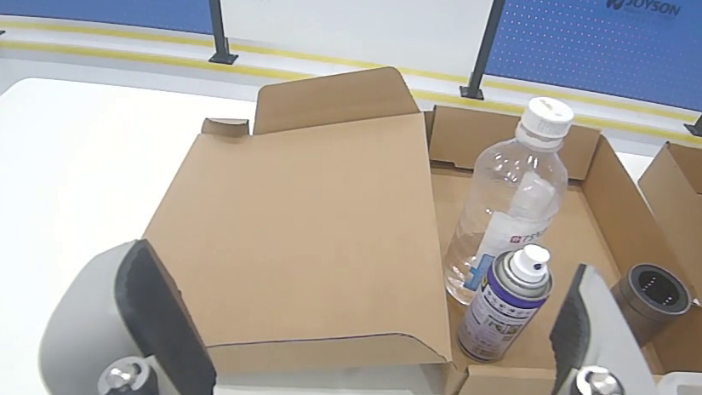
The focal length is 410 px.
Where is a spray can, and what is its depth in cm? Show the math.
Location: (509, 306)
Edge pixels: (481, 283), (531, 319)
Span in the image = √((531 − 481)² + (319 − 283)²) = 62 px
Real span ≈ 4.1 cm
Distance from the camera = focal length × real span ÷ span in the image = 410 × 4.1 ÷ 62 = 27.1 cm
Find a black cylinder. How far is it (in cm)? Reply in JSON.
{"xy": [653, 292], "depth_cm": 32.6}
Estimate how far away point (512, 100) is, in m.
2.30
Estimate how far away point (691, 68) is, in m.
2.17
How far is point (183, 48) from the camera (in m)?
2.29
